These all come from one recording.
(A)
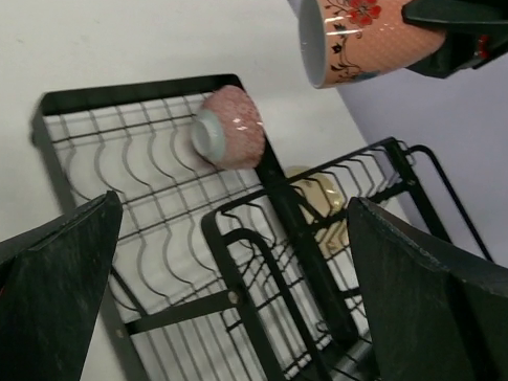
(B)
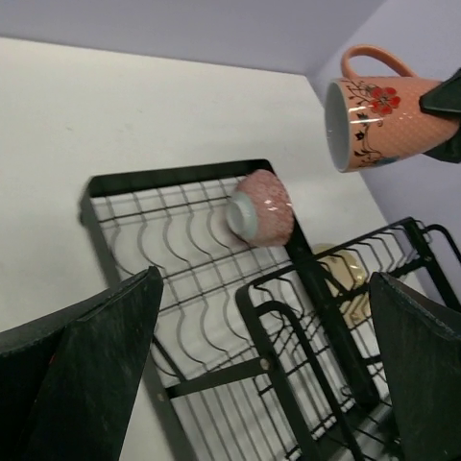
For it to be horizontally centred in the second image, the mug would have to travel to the left.
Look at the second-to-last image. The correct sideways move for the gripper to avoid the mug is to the left.
